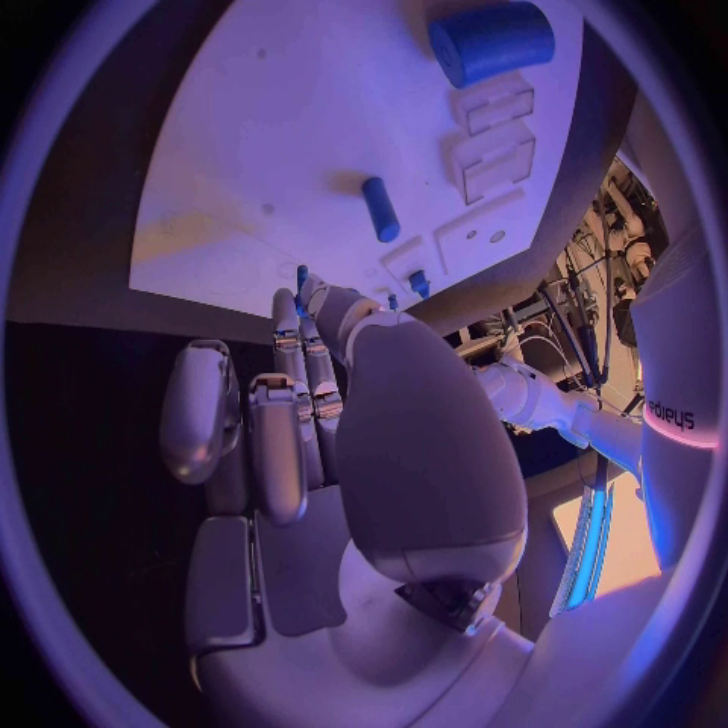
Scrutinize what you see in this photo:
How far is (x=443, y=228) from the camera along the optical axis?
0.20m

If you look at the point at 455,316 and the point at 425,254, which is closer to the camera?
the point at 425,254

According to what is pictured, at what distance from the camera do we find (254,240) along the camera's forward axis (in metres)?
0.15

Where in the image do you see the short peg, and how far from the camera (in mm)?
(379, 207), 117 mm

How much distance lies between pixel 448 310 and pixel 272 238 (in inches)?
16.91

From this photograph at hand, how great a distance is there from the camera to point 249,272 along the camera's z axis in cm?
18.0

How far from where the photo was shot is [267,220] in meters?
0.13

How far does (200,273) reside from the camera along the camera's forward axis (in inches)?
6.09

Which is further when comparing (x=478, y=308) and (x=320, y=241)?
(x=478, y=308)

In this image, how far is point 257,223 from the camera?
0.13 meters

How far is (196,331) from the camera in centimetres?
22.9

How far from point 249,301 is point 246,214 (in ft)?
0.38

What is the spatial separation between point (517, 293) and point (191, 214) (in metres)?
0.71

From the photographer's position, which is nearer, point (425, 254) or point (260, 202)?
point (260, 202)

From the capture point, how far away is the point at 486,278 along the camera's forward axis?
34.8 centimetres

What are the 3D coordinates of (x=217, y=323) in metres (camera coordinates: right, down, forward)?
(-0.191, -0.041, 0.237)

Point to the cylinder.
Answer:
(490, 40)

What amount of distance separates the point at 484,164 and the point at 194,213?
217 mm

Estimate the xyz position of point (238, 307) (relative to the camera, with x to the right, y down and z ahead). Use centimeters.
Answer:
(-14.8, -5.4, 22.4)
